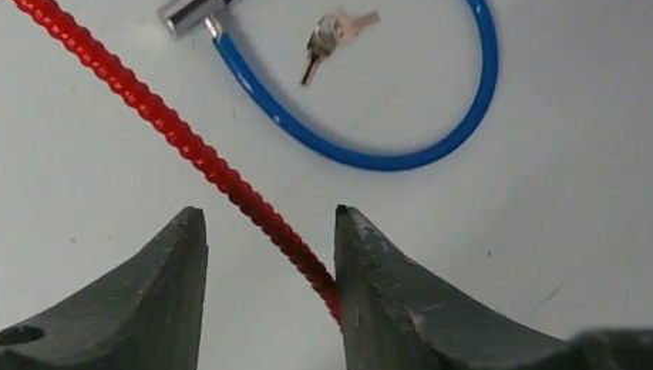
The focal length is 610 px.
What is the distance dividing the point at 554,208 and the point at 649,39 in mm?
172

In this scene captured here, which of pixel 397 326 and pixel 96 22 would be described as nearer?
pixel 397 326

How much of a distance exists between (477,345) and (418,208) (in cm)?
39.8

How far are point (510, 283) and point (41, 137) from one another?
1.175 ft

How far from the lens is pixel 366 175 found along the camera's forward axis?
1.476 feet

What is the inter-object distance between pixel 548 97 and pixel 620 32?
0.303 ft

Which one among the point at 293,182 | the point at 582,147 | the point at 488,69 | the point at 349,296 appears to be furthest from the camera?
the point at 582,147

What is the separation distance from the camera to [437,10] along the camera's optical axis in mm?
466

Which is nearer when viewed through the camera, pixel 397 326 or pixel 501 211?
pixel 397 326

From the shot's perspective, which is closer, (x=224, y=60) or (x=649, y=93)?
(x=224, y=60)

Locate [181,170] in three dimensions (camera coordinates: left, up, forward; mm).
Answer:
(98, 10, 407)

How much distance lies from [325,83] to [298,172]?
2.65 inches

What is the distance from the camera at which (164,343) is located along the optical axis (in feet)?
0.286

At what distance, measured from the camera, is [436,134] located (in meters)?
0.468

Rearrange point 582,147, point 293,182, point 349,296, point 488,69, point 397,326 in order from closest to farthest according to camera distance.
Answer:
point 397,326 < point 349,296 < point 293,182 < point 488,69 < point 582,147

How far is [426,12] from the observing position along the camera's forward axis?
1.520 feet

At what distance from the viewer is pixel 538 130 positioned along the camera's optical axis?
498 mm

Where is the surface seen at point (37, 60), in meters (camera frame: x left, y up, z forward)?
(0.186, 0.080, 0.374)

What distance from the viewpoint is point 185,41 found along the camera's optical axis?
0.405 meters

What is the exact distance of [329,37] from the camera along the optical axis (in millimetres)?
436

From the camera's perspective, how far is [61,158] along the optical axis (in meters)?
0.381

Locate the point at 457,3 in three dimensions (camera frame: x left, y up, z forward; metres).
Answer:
(-0.100, 0.140, 0.472)

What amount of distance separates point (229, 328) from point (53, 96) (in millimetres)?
194
